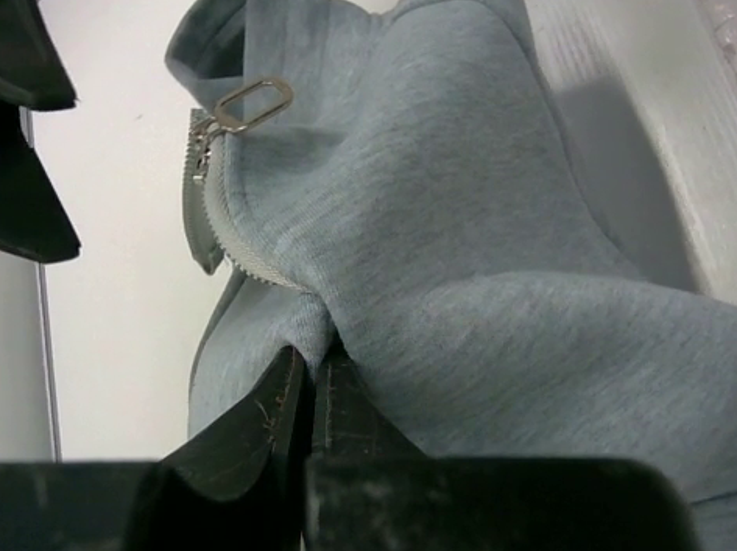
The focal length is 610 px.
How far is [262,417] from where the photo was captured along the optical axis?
0.099 m

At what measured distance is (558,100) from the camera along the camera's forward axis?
0.378 meters

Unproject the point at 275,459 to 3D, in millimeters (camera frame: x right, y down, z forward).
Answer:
(-13, 26, 83)

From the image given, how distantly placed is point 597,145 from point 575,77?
46 millimetres

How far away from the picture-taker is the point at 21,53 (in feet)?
0.531

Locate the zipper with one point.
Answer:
(214, 221)

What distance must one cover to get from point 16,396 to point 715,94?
787 millimetres

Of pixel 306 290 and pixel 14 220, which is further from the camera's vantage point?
pixel 14 220

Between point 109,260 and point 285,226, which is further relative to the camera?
point 109,260

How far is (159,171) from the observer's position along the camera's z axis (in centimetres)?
60.7

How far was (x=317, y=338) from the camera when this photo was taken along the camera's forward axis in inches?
5.40

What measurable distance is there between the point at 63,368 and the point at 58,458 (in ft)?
0.349

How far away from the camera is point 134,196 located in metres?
0.629

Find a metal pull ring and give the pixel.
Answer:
[248, 105]

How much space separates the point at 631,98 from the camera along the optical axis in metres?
0.352

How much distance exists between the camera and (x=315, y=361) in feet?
0.438

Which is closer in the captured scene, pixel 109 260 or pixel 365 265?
pixel 365 265

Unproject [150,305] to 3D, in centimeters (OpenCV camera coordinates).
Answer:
(-21.6, 3.0, 59.5)

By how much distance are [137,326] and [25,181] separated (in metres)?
0.411
